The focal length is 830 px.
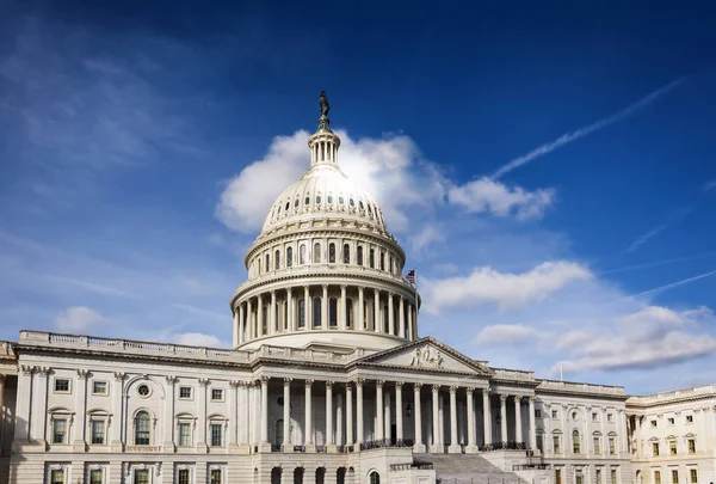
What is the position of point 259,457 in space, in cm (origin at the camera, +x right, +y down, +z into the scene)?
(-912, 1991, 7706)

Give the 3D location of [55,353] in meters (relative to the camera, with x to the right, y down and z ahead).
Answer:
(-26.53, 9.73, 72.94)

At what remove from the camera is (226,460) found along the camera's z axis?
78312 mm

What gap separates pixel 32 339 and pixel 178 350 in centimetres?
1334

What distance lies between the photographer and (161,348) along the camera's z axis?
78.8 m

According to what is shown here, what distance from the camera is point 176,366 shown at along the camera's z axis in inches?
3103

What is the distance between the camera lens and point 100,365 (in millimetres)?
75125

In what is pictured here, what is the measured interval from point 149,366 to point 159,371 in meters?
1.00

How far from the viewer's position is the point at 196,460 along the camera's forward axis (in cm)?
7706

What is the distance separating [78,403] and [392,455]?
2809cm

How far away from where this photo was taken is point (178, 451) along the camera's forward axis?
76812 millimetres

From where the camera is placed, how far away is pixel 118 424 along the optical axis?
7481 cm

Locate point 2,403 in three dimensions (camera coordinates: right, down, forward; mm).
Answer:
(-31379, 14239, 73500)

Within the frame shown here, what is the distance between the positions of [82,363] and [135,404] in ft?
19.9

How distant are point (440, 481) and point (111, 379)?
31074mm

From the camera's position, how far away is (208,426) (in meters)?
79.0

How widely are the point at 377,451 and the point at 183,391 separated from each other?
1930 cm

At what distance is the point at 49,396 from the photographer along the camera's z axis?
7219 centimetres
